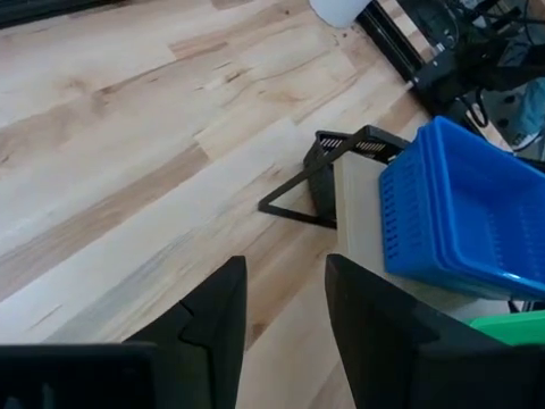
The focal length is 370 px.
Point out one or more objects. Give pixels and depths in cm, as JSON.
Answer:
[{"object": "baskets", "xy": [421, 216], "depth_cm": 26.5}]

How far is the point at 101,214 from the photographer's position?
1.101 ft

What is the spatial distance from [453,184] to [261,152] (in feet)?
0.73

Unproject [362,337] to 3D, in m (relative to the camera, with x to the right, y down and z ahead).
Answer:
(0.019, 0.029, 0.080)

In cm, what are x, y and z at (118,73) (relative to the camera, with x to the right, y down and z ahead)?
(-17.1, -14.6, 39.9)

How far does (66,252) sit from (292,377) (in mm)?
252

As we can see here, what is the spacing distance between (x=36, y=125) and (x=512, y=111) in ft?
11.15

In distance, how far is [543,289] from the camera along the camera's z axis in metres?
0.26

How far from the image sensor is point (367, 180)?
32.4 centimetres

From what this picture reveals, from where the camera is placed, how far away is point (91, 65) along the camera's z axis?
385 mm

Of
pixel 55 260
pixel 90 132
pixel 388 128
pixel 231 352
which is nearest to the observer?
pixel 231 352

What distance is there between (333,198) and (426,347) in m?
0.39

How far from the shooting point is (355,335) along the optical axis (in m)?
0.08

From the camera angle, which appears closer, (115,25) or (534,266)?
(534,266)

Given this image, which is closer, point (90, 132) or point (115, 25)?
point (90, 132)

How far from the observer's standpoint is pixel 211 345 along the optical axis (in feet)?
0.20

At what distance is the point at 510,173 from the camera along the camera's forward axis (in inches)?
13.01

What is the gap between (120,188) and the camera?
0.35 m
